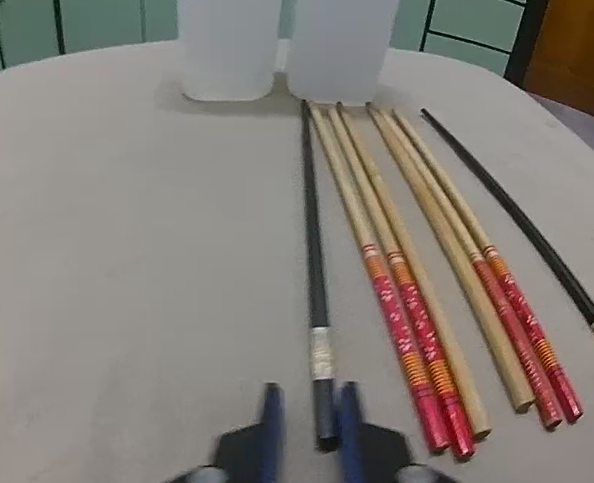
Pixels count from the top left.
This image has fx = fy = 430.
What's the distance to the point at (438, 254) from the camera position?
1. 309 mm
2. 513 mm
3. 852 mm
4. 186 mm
4. 186 mm
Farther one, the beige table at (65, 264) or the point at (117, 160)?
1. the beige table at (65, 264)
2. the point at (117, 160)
2. the point at (117, 160)
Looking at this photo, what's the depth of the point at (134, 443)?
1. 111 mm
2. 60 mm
1. 111 mm
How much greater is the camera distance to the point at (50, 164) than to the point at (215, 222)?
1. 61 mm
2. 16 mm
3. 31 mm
3. 31 mm
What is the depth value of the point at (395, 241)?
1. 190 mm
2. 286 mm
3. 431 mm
1. 190 mm
